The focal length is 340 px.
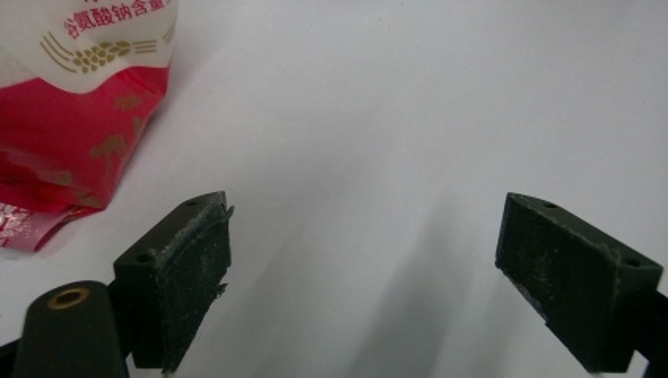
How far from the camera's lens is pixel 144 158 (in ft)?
0.469

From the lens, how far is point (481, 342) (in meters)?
0.116

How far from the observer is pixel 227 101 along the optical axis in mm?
162

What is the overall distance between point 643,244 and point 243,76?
0.628ft

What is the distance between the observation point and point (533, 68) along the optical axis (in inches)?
7.43

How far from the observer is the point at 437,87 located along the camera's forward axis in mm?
176

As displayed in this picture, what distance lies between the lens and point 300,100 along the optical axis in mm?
165

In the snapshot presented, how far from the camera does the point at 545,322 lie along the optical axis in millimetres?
78

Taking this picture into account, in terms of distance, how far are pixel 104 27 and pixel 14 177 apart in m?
0.052

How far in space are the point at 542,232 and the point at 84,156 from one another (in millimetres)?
131

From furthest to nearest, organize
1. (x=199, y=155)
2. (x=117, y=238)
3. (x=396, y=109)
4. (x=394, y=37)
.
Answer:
(x=394, y=37), (x=396, y=109), (x=199, y=155), (x=117, y=238)

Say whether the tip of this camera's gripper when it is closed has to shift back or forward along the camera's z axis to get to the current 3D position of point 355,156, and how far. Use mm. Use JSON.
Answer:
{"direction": "forward", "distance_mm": 37}

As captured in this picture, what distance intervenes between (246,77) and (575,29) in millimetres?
203

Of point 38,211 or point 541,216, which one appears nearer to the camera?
point 541,216

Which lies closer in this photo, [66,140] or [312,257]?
[66,140]

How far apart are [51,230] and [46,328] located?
0.310 ft

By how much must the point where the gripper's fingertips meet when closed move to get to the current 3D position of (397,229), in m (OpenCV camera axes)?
(0.015, 0.008, 0.021)

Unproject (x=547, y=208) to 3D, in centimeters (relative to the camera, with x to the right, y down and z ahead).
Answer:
(5.2, 0.5, 8.2)

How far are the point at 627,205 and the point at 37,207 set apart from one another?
227 millimetres

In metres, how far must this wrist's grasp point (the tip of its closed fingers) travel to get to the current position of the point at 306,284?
0.034

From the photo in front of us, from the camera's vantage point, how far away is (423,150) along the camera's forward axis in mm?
155

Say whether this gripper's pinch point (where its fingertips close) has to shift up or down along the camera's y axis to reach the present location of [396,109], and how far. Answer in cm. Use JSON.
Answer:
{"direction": "up", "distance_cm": 4.6}

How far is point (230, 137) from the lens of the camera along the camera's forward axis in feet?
0.495

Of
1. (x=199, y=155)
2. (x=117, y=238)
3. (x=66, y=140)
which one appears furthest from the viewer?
(x=199, y=155)

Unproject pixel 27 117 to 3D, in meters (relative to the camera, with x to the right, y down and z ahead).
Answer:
(-0.078, -0.018, 0.087)

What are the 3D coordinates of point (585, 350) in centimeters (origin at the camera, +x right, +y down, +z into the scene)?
(5.0, 3.2, 6.8)

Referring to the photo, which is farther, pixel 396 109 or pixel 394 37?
pixel 394 37
